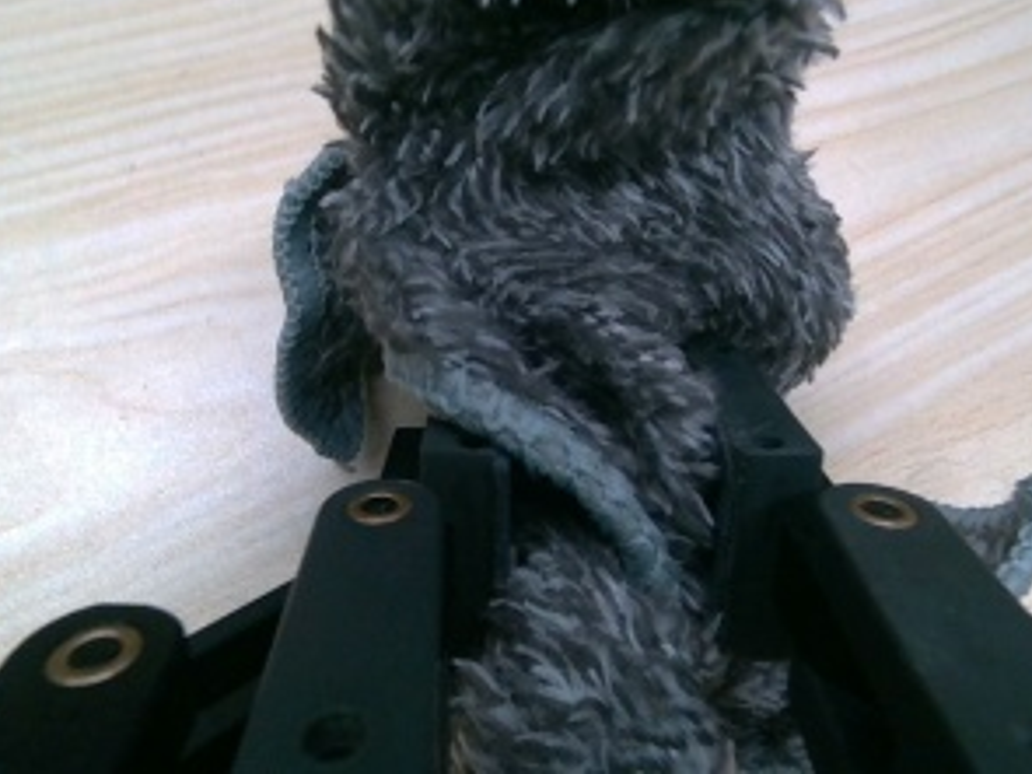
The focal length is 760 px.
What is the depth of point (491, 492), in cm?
7.7
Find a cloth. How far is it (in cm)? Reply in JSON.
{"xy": [571, 250], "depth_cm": 8.5}
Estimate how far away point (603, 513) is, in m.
0.077
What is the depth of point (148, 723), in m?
0.052
